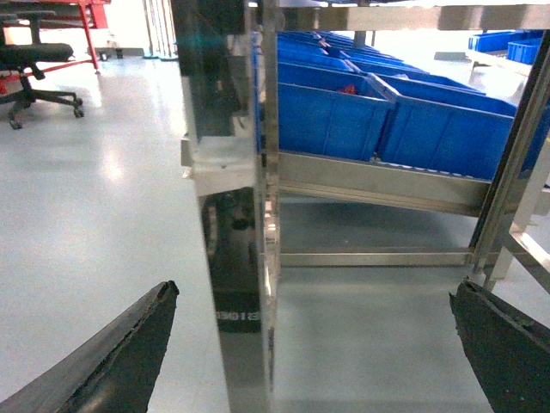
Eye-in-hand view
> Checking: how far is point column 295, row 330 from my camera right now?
79.8 cm
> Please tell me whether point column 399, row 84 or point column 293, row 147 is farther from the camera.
Point column 399, row 84
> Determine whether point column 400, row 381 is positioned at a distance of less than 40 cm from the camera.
No
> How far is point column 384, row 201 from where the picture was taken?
91.3 cm
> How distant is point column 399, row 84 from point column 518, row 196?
54.7 cm
